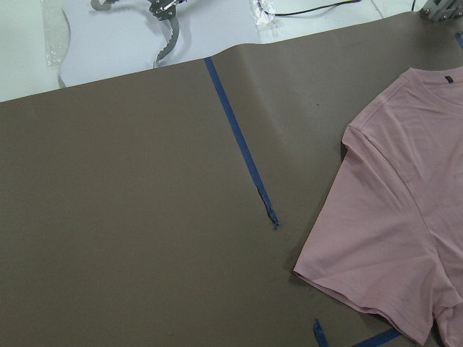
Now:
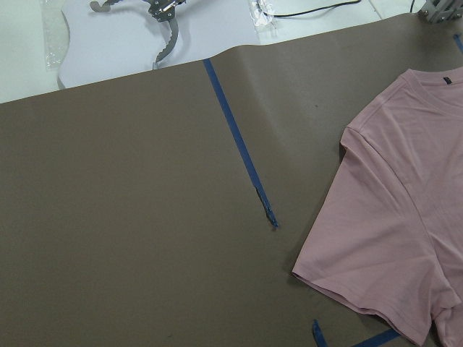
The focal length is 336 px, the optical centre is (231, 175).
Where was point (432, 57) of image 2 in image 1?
[433, 56]
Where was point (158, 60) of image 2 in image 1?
[158, 59]
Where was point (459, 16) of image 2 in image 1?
[461, 15]
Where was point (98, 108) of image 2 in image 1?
[99, 107]
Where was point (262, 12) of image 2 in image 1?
[263, 11]
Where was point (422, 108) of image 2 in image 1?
[424, 106]
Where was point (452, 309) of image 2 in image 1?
[454, 308]
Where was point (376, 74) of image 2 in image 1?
[377, 73]
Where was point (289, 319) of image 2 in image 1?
[291, 318]
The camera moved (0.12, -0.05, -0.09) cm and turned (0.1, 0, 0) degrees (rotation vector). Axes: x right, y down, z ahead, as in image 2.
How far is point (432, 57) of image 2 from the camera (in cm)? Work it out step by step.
In image 1: (433, 56)
Lens distortion: small
With the camera's turn undone = (433, 56) rotated by (-0.1, 0, 0) degrees = (433, 57)
Shift in x = 433 - 432 = 1 px, too small to triangulate
Depth ≈ 51.6 cm
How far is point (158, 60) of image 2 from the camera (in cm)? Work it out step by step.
In image 1: (158, 59)
Lens distortion: small
With the camera's turn undone = (158, 59) rotated by (-0.1, 0, 0) degrees = (158, 60)
Shift in x = 158 - 158 = 0 px, too small to triangulate
Depth ≈ 57.2 cm
